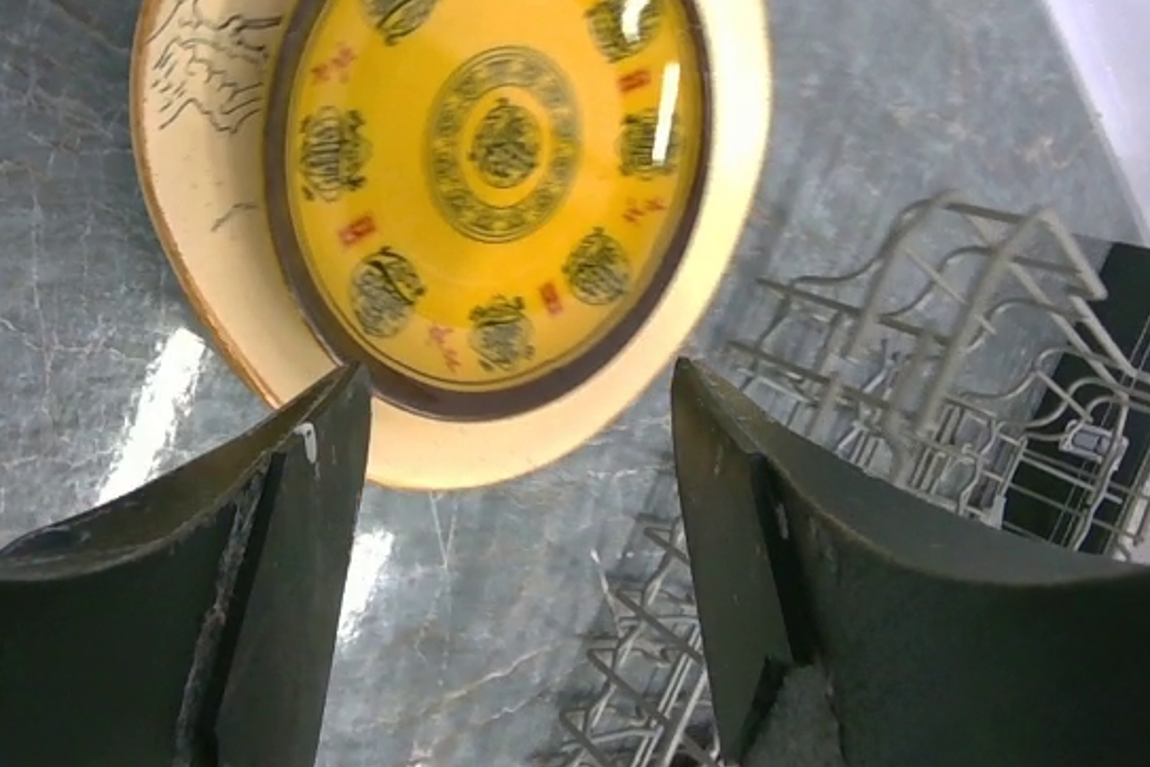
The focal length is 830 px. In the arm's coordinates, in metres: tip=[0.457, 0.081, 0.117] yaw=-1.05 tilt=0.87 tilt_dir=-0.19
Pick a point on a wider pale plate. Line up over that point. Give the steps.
Wider pale plate: at (221, 43)
Going straight down, the gripper lands at: (341, 294)
Gap right in the picture ≈ -0.023 m
Gap up in the picture ≈ 0.060 m
Picture right, in the arm's axes = (cos(yaw), sin(yaw)) = (cos(-1.05), sin(-1.05)) = (0.498, -0.867)
Picture up, in the arm's axes = (-sin(yaw), cos(yaw)) = (0.867, 0.498)
Move = gap right * picture right + gap up * picture up = -0.023 * (0.498, -0.867) + 0.060 * (0.867, 0.498) = (0.041, 0.050) m
Goal = tip + move = (0.457, 0.081) + (0.041, 0.050) = (0.498, 0.131) m
Length of the move = sqrt(0.041^2 + 0.050^2) = 0.065 m
Lined up before the move (within 0.02 m)? 0.065 >= 0.02, so no
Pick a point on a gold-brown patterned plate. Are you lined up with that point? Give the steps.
Gold-brown patterned plate: at (496, 128)
Going straight down, the gripper lands at: (341, 294)
Gap right in the picture ≈ 0.052 m
Gap up in the picture ≈ 0.037 m
Picture right, in the arm's axes = (cos(yaw), sin(yaw)) = (cos(-1.05), sin(-1.05)) = (0.498, -0.867)
Picture up, in the arm's axes = (-sin(yaw), cos(yaw)) = (0.867, 0.498)
Move = gap right * picture right + gap up * picture up = 0.052 * (0.498, -0.867) + 0.037 * (0.867, 0.498) = (0.058, -0.027) m
Goal = tip + move = (0.457, 0.081) + (0.058, -0.027) = (0.515, 0.054) m
Length of the move = sqrt(0.058^2 + (-0.027)^2) = 0.064 m
Lined up (within 0.02 m)? 0.064 >= 0.02, so no
